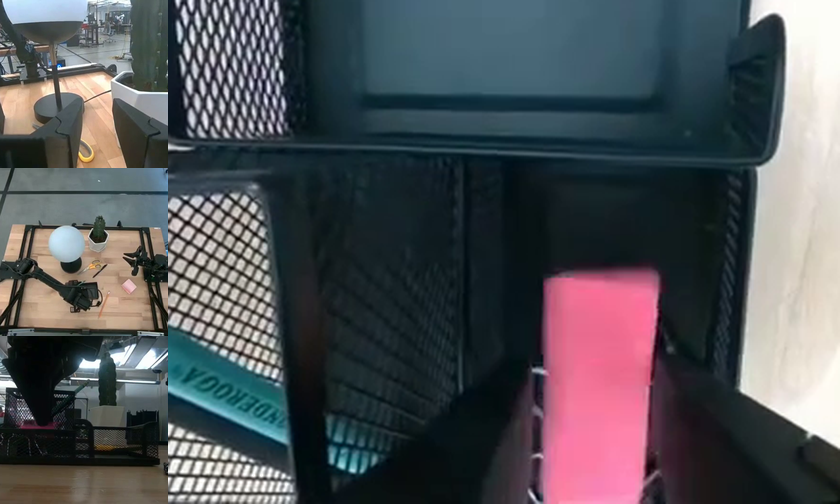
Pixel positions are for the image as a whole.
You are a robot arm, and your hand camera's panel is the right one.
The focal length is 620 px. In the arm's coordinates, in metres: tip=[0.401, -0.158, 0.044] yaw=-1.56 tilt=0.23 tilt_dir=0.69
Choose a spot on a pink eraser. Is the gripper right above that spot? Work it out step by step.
Pink eraser: pixel (599, 376)
Where the gripper would land: (575, 383)
Error right in the picture ~ 0.004 m
Error up in the picture ~ 0.005 m
Picture right, in the arm's axes = (cos(yaw), sin(yaw)) = (cos(-1.56), sin(-1.56)) = (0.011, -1.000)
Picture up, in the arm's axes = (-sin(yaw), cos(yaw)) = (1.000, 0.011)
Move = error right * picture right + error up * picture up = 0.004 * (0.011, -1.000) + 0.005 * (1.000, 0.011) = (0.005, -0.004) m
Target = tip + move = (0.401, -0.158) + (0.005, -0.004) = (0.406, -0.162) m
Length of the move = sqrt(0.005**2 + (-0.004)**2) = 0.006 m
Lined up (within 0.02 m)? 0.006 < 0.02, so yes
